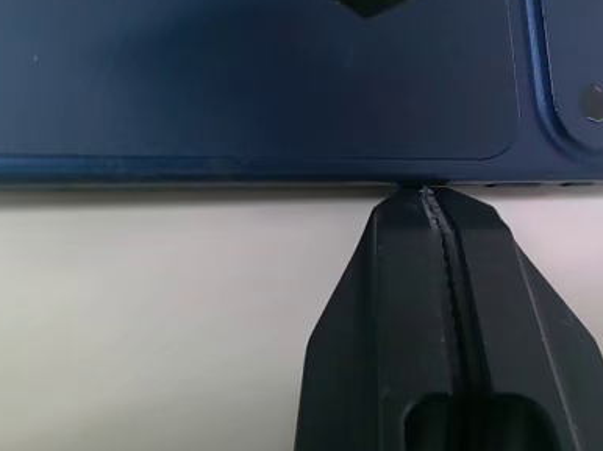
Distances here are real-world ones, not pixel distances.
point-to-point distance the spot at pixel (449, 284)–the spot at pixel (461, 252): 5mm
direct distance the spot at pixel (233, 3)–the spot at pixel (260, 81): 12mm
depth to the spot at pixel (461, 252): 72mm
